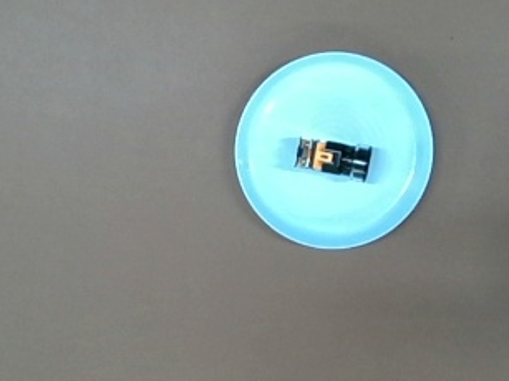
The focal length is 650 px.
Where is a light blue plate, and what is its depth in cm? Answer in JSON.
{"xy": [344, 96], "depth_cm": 61.3}
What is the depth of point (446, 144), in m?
0.616
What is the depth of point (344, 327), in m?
0.643
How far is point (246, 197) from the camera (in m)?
0.637
